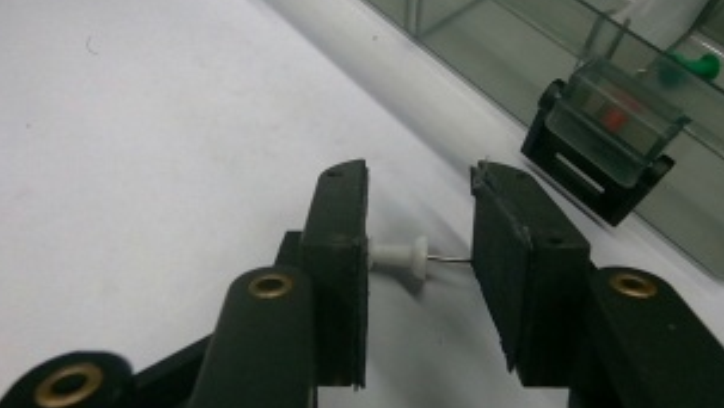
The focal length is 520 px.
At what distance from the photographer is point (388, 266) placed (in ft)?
0.36

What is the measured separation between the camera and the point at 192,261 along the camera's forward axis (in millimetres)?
113

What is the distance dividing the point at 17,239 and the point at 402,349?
87 mm

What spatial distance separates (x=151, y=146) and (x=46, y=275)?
3.6 centimetres

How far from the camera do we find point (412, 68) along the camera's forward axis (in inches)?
5.45

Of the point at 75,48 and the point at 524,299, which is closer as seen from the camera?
the point at 524,299

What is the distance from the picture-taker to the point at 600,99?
9.2 centimetres

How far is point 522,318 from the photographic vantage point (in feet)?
0.23

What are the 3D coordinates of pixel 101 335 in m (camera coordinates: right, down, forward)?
(-0.052, 0.026, 0.106)

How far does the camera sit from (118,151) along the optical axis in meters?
0.13

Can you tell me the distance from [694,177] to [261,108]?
0.319 ft

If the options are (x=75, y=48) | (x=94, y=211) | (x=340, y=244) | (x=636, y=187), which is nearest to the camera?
(x=340, y=244)

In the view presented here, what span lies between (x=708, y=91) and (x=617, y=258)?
4.4 centimetres

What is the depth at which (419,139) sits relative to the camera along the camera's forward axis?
5.01 inches

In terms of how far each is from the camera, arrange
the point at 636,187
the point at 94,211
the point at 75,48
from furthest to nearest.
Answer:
the point at 75,48, the point at 94,211, the point at 636,187

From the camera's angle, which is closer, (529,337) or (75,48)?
(529,337)

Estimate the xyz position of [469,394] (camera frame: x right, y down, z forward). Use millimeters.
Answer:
(20, 36, 100)

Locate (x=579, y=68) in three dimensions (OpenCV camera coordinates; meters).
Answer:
(0.042, -0.026, 0.096)

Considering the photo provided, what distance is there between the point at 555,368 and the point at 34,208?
114 mm

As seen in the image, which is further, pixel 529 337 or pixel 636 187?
pixel 636 187

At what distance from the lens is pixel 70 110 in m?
0.13

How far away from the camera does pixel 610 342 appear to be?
0.06m

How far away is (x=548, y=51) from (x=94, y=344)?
0.11m
